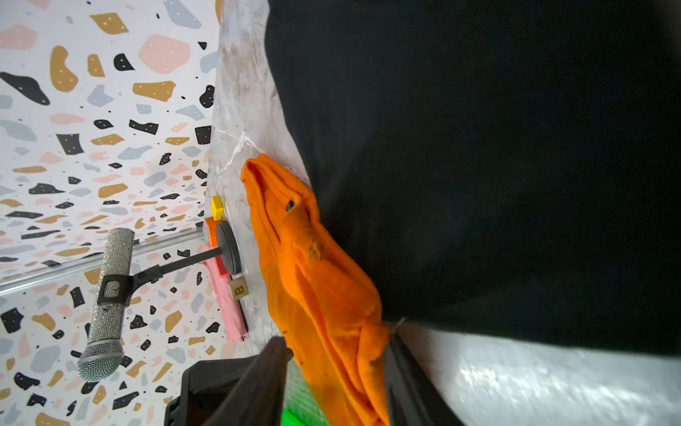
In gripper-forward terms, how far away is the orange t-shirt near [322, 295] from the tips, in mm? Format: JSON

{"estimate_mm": 24}

